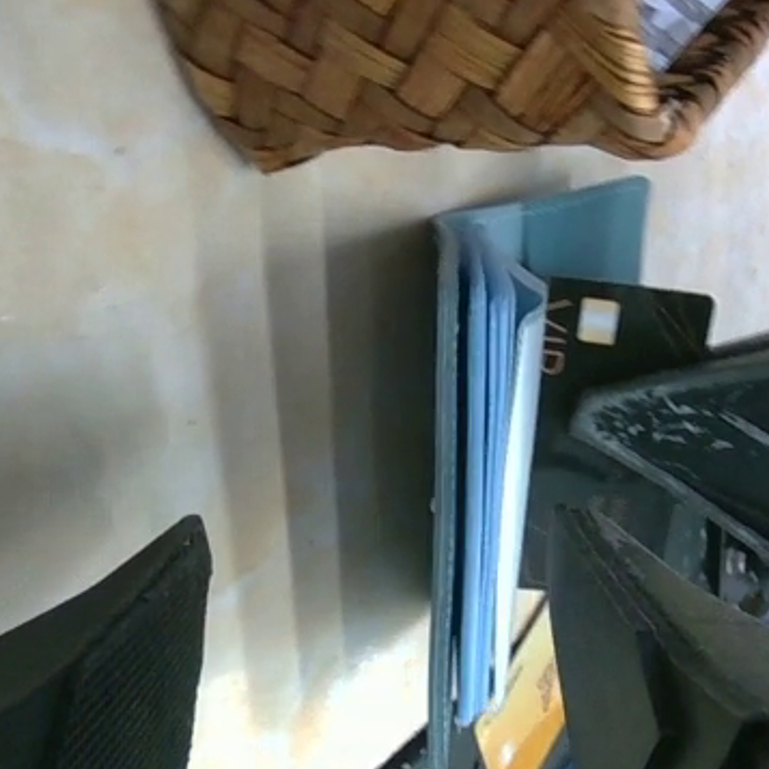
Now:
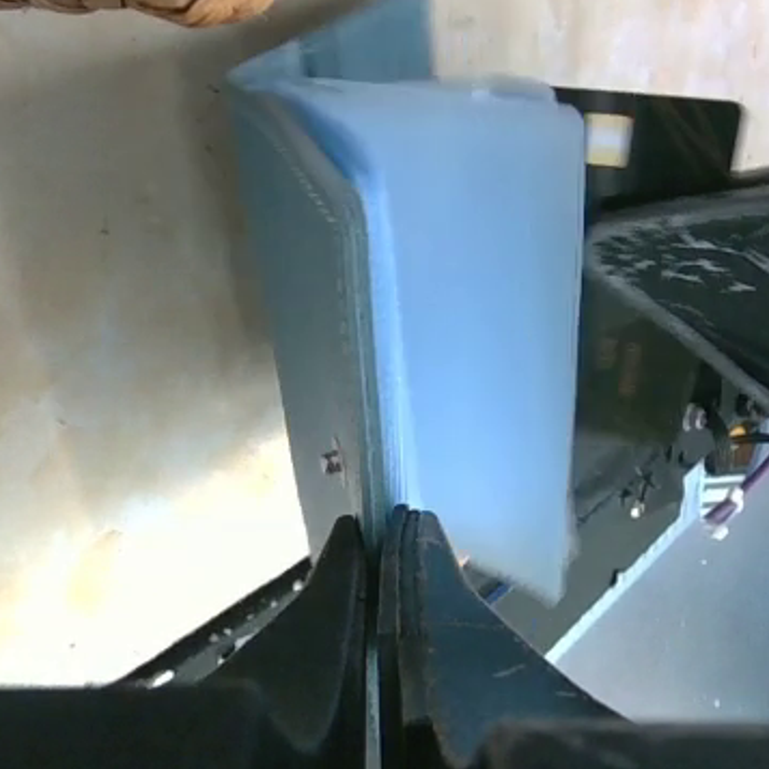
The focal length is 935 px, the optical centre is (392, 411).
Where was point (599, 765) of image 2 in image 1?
on the gripper
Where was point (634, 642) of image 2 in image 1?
out of view
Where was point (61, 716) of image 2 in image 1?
on the gripper
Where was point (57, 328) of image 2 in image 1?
[316, 449]
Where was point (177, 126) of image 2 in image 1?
[408, 269]
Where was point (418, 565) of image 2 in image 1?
on the gripper
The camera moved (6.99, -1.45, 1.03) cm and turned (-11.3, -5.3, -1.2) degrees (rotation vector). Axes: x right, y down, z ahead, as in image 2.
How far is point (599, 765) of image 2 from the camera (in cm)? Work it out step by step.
Same point in image 1: it moves with the camera, so can't triangulate
Depth ~ 3.2 cm
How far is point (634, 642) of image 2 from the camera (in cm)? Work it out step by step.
Same point in image 1: out of view, so can't triangulate
Depth ~ 49.0 cm
